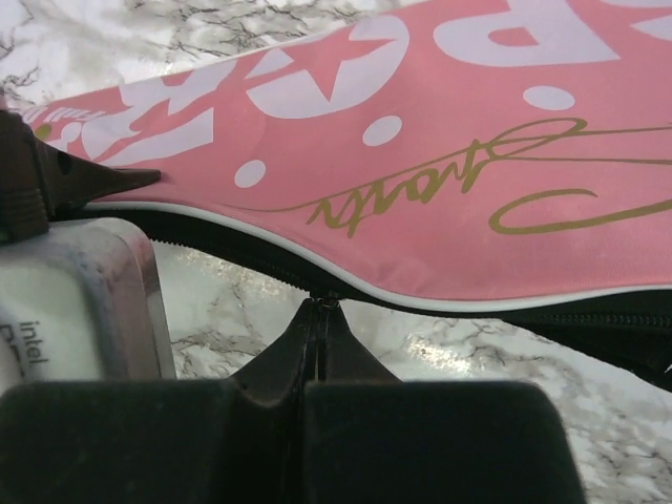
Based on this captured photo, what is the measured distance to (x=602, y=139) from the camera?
0.19 m

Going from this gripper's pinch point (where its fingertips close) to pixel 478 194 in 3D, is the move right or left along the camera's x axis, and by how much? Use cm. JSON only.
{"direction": "right", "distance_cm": 6.7}

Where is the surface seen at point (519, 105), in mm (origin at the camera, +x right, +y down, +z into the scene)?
(89, -73, 201)

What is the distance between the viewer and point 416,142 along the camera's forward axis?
19.9 cm

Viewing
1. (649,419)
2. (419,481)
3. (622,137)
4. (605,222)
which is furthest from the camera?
(649,419)

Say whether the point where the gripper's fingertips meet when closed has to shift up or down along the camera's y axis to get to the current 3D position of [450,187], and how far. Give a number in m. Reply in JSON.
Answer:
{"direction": "up", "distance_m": 0.050}

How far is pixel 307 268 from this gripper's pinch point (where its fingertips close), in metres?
0.02

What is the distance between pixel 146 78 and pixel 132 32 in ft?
0.11

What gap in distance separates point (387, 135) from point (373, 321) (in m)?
0.15

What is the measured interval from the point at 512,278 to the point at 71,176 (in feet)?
0.54

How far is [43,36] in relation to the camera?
301 mm

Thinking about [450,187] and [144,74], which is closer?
[450,187]

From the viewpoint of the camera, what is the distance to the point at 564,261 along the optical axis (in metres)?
0.16

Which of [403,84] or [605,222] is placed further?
[403,84]

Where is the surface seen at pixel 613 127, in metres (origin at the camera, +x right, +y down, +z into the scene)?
(0.126, -0.058, 0.187)

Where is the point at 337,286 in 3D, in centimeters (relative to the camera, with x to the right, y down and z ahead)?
(0.0, 1.2, 15.3)

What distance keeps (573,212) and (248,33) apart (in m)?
0.24

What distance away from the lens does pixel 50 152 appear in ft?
0.41

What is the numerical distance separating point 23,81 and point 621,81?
1.291ft

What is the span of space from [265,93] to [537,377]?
0.26 m

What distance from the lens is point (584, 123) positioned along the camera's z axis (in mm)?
192

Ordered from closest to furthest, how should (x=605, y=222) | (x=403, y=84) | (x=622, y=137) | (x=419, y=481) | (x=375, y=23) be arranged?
(x=419, y=481)
(x=605, y=222)
(x=622, y=137)
(x=403, y=84)
(x=375, y=23)

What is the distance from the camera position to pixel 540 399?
3.3cm

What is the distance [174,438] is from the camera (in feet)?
0.10

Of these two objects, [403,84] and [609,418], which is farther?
[609,418]

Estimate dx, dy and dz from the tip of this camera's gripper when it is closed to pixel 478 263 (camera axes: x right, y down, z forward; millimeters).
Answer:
(62, -16, 16)

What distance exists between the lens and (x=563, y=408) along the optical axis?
0.29m
